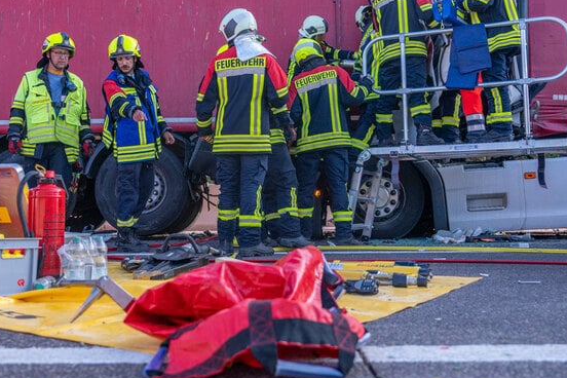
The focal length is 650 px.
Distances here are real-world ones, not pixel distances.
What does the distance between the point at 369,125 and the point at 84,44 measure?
2.96 m

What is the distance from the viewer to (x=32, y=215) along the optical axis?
403cm

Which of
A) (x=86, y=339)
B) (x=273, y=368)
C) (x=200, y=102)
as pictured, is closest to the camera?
(x=273, y=368)

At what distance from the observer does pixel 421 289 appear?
356 cm

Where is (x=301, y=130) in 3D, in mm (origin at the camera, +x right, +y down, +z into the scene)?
(161, -536, 5983)

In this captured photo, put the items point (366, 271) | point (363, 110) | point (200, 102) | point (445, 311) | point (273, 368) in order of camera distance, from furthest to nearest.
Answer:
1. point (363, 110)
2. point (200, 102)
3. point (366, 271)
4. point (445, 311)
5. point (273, 368)

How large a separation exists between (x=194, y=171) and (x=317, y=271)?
3.75 meters

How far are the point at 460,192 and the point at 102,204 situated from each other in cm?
342

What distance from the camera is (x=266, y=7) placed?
6.50 meters

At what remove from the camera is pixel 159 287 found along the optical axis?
7.68 feet

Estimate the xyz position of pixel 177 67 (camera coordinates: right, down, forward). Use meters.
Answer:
(-1.07, -1.23, 6.45)

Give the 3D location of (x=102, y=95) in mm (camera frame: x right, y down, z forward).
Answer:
(-1823, -943, 6405)

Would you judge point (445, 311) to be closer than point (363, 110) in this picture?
Yes

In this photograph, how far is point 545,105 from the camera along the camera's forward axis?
5.88 meters

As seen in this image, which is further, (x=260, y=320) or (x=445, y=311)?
(x=445, y=311)

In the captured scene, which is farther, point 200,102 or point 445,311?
point 200,102

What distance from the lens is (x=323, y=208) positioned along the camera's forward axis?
256 inches

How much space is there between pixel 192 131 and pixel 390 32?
83.9 inches

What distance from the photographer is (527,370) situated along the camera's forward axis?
203 centimetres

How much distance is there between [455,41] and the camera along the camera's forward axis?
552cm

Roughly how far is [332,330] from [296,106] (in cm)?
421

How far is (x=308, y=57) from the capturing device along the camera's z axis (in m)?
5.91

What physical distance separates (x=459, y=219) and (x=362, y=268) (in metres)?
2.30
